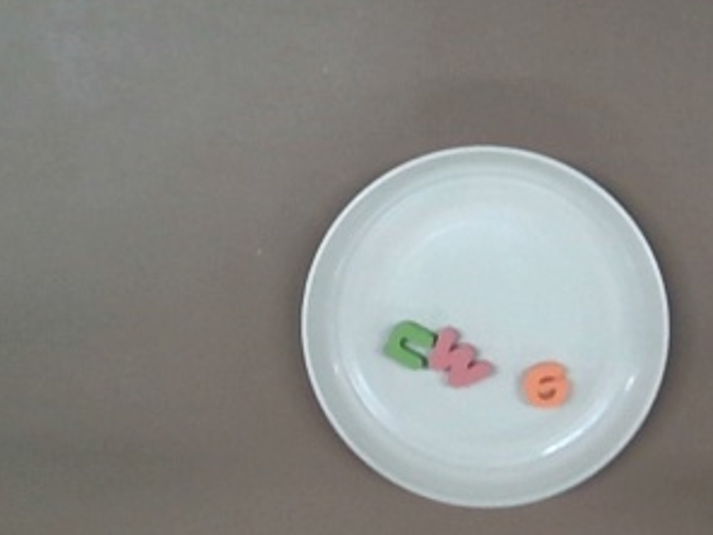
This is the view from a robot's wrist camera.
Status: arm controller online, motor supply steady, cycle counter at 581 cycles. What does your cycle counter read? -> My cycle counter reads 581 cycles.
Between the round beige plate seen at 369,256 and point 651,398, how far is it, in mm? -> 173
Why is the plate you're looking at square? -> It's not square; it's round.
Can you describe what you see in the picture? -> I see a round, pale plate on a brownish-grey surface, with three small colourful letter-shaped pieces on it.
